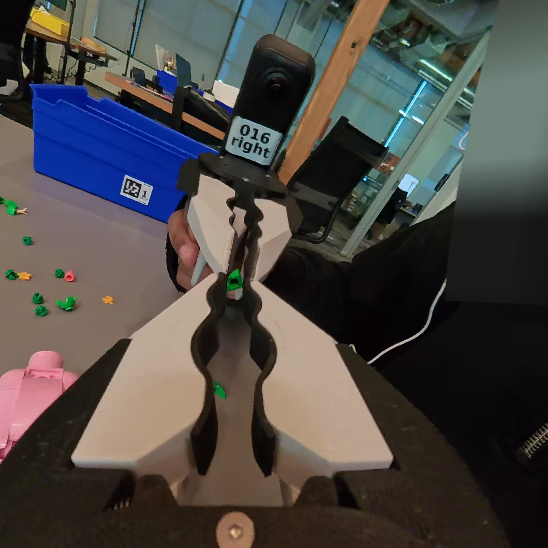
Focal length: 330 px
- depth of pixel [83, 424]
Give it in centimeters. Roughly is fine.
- I'd estimate 6 cm.
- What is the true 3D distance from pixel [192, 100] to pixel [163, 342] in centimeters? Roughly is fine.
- 168 cm or so.
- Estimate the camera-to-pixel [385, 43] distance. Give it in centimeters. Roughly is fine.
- About 547 cm from the camera.
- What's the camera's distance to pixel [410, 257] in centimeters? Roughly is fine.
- It's 37 cm away.
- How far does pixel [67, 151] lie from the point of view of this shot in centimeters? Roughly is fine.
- It's 42 cm away.
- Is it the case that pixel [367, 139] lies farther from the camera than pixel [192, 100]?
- Yes.
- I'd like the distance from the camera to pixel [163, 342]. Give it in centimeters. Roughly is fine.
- It's 9 cm away.
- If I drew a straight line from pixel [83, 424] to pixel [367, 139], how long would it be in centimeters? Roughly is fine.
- roughly 197 cm
